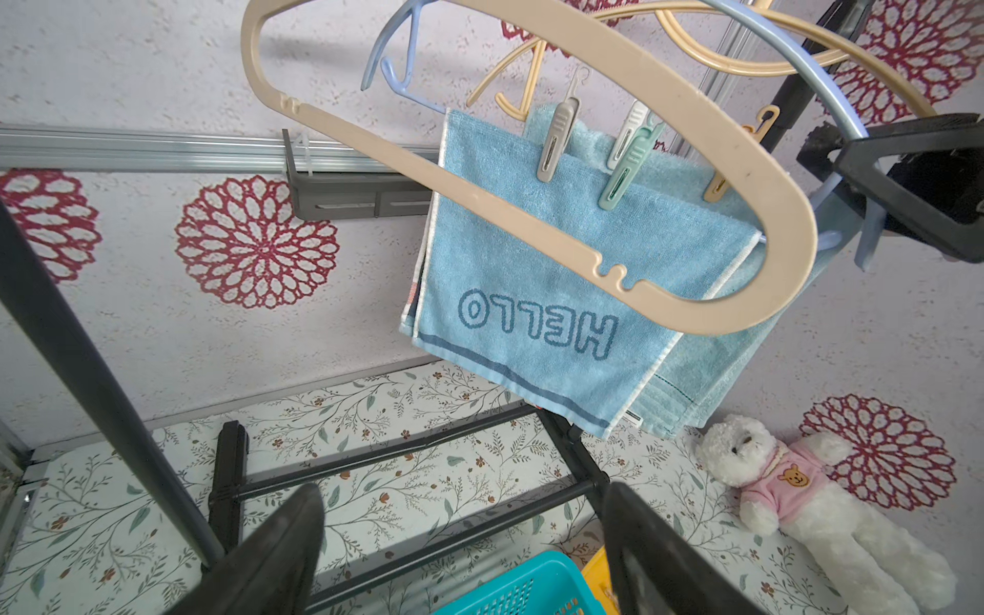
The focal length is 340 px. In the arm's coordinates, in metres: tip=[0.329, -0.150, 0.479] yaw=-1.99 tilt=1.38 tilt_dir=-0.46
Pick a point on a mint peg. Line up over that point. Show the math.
Mint peg: at (631, 170)
Where the gripper would land: below the picture
Gap right in the picture ≈ 0.125 m
Gap up in the picture ≈ 0.228 m
Picture right, in the arm's axes = (cos(yaw), sin(yaw)) = (cos(-1.99), sin(-1.99)) = (-0.407, -0.913)
Picture up, in the arm's axes = (-sin(yaw), cos(yaw)) = (0.913, -0.407)
Move = gap right · picture right + gap up · picture up = 0.125 · (-0.407, -0.913) + 0.228 · (0.913, -0.407) = (0.157, -0.207) m
Target = tip + move = (0.329, -0.150) + (0.157, -0.207) = (0.486, -0.357) m
Length of the move = √(0.157² + (-0.207)²) = 0.260 m
Lined up before the move (within 0.02 m)? 0.260 ≥ 0.02, so no
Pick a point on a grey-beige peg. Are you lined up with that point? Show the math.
Grey-beige peg: at (556, 141)
Where the gripper would land: below the picture
Gap right in the picture ≈ 0.070 m
Gap up in the picture ≈ 0.259 m
Picture right, in the arm's axes = (cos(yaw), sin(yaw)) = (cos(-1.99), sin(-1.99)) = (-0.407, -0.913)
Picture up, in the arm's axes = (-sin(yaw), cos(yaw)) = (0.913, -0.407)
Move = gap right · picture right + gap up · picture up = 0.070 · (-0.407, -0.913) + 0.259 · (0.913, -0.407) = (0.208, -0.169) m
Target = tip + move = (0.329, -0.150) + (0.208, -0.169) = (0.537, -0.319) m
Length of the move = √(0.208² + (-0.169)²) = 0.268 m
Lined up (within 0.02 m)? 0.268 ≥ 0.02, so no
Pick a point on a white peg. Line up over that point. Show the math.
White peg: at (631, 127)
Where the gripper would land: below the picture
Gap right in the picture ≈ 0.122 m
Gap up in the picture ≈ 0.249 m
Picture right, in the arm's axes = (cos(yaw), sin(yaw)) = (cos(-1.99), sin(-1.99)) = (-0.407, -0.913)
Picture up, in the arm's axes = (-sin(yaw), cos(yaw)) = (0.913, -0.407)
Move = gap right · picture right + gap up · picture up = 0.122 · (-0.407, -0.913) + 0.249 · (0.913, -0.407) = (0.178, -0.213) m
Target = tip + move = (0.329, -0.150) + (0.178, -0.213) = (0.507, -0.363) m
Length of the move = √(0.178² + (-0.213)²) = 0.278 m
Lined up before the move (within 0.02 m)? 0.278 ≥ 0.02, so no
